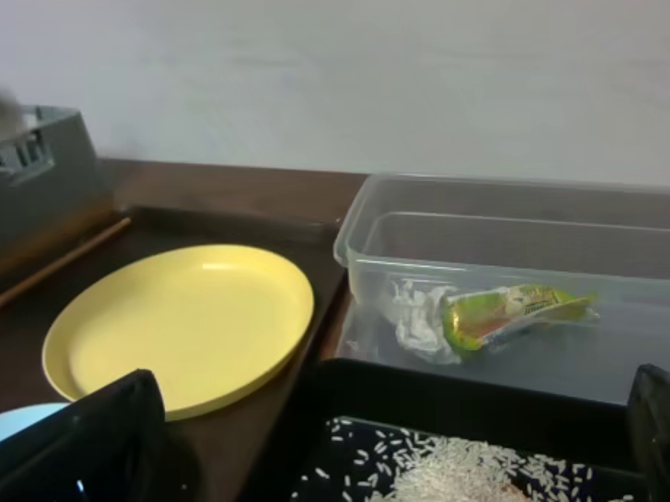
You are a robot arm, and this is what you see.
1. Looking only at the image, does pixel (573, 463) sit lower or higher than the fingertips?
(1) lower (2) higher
1
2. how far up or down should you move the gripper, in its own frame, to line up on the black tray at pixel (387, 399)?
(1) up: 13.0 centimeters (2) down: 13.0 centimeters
2
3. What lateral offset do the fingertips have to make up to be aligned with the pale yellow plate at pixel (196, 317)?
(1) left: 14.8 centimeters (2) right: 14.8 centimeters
1
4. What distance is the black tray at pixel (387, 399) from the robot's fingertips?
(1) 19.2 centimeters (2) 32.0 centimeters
1
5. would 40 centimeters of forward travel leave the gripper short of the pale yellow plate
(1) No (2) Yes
1
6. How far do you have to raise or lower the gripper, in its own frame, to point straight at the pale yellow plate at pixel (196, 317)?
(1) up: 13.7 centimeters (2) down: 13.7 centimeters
2
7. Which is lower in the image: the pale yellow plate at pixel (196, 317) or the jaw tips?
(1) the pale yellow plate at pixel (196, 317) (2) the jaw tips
2
